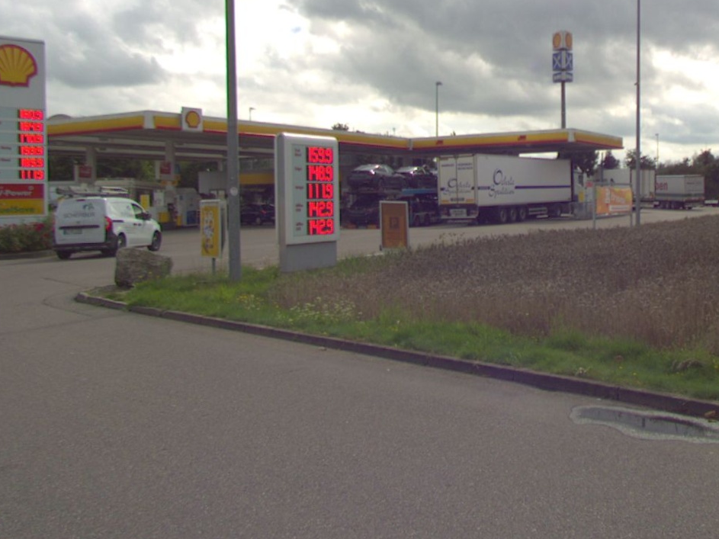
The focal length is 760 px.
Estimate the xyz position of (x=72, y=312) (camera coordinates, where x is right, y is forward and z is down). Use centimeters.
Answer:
(-399, 1173, 56)

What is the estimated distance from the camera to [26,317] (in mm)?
11290

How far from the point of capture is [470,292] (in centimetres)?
994

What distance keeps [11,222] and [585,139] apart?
34.1 m

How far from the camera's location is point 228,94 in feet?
42.8

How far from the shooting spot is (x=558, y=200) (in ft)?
166

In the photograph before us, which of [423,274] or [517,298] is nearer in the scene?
[517,298]

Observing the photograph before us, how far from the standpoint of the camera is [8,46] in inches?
1077

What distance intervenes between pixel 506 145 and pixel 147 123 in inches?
900

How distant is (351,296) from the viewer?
10.7 metres

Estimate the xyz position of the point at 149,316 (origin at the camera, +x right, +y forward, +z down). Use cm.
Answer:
(-279, 1101, 58)

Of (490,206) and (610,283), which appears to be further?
(490,206)

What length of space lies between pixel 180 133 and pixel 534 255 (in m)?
28.9

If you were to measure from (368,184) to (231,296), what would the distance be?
30.9 meters

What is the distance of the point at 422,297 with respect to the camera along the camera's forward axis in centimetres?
966

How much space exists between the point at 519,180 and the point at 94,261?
29.4 meters

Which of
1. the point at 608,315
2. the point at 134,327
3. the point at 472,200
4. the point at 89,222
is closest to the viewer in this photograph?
the point at 608,315

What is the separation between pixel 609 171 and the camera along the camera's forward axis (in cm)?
7101

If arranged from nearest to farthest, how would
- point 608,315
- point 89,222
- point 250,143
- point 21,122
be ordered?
1. point 608,315
2. point 89,222
3. point 21,122
4. point 250,143

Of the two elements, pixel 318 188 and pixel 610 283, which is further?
pixel 318 188

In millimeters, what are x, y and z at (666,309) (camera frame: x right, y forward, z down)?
(3039, 7256, 408)

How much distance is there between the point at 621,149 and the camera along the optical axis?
53.5 m

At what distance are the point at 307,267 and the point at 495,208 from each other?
102ft
